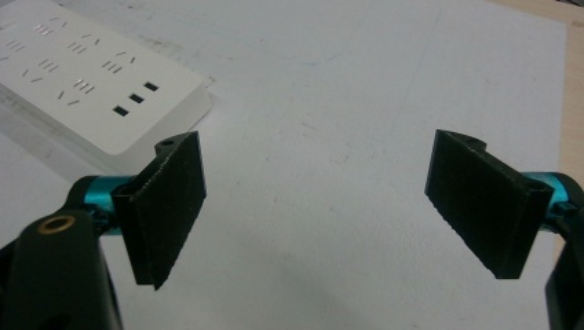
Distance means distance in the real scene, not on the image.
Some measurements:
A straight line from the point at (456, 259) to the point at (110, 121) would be 23.4 centimeters long.
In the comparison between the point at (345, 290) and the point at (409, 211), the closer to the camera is the point at (345, 290).
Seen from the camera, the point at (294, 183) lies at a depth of 20.8 centimeters.
